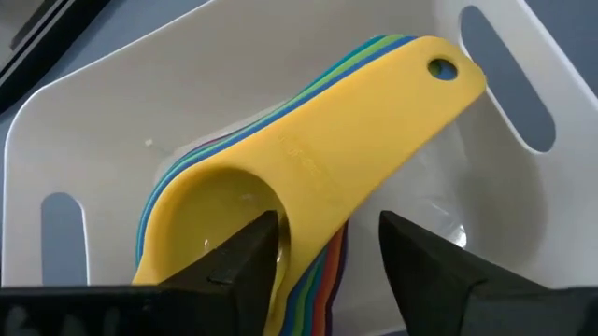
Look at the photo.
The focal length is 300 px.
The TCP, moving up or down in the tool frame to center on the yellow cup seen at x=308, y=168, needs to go 2.4 centimeters up.
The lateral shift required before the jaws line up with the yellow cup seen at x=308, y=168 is 0.8 centimeters left.
